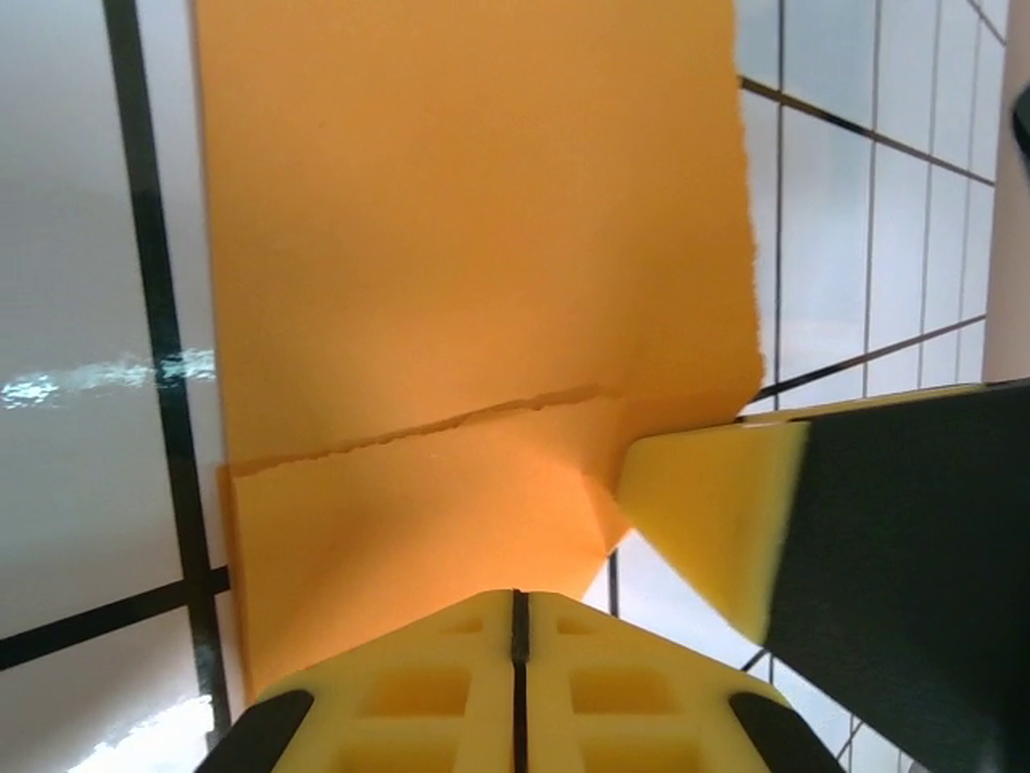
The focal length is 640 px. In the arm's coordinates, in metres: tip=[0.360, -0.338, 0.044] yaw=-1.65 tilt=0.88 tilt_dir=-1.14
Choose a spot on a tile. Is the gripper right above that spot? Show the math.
Tile: at (108, 704)
Spot straight below the gripper: (392, 568)
Gap right in the image ≈ -0.045 m
Gap up in the image ≈ -0.009 m
Image right, in the arm's axes = (cos(yaw), sin(yaw)) = (cos(-1.65), sin(-1.65)) = (-0.079, -0.997)
Image up, in the arm's axes = (-sin(yaw), cos(yaw)) = (0.997, -0.079)
Move = gap right × image right + gap up × image up = -0.045 × (-0.079, -0.997) + (-0.009) × (0.997, -0.079) = (-0.005, 0.046) m
New position = tip + move = (0.360, -0.338) + (-0.005, 0.046) = (0.355, -0.292) m
Distance to move = √((-0.005)² + 0.046²) = 0.046 m
Lined up (within 0.02 m)? 0.046 ≥ 0.02, so no
